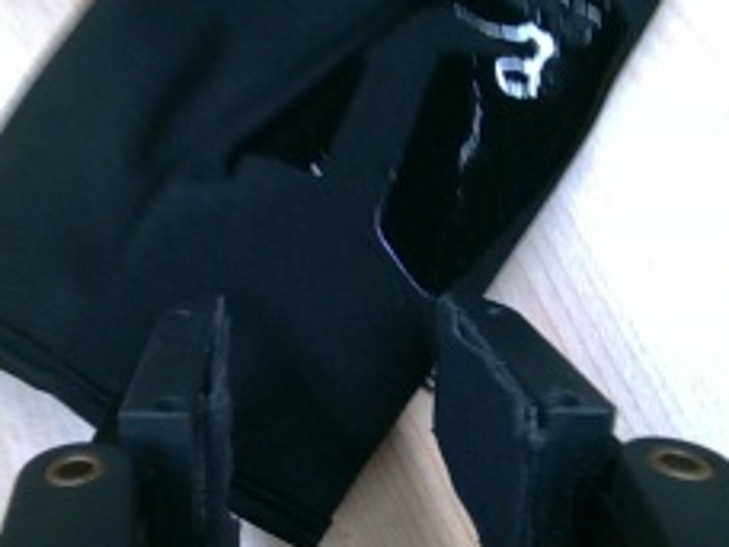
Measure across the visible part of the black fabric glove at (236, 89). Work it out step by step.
True span ≈ 9.1 cm
Edges: (92, 4), (505, 248)
Span in the image = √((505 - 92)² + (248 - 4)²) = 480 px
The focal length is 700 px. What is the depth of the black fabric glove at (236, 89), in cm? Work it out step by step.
Depth = focal length · true span / span in the image = 700 · 9.1 / 480 = 13.3 cm
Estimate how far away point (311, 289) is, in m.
0.118
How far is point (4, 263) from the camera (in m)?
0.127
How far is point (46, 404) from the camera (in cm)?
13.4
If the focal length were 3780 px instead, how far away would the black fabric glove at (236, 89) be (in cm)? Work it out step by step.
Depth = focal length · true span / span in the image = 3780 · 9.1 / 480 = 71.7 cm
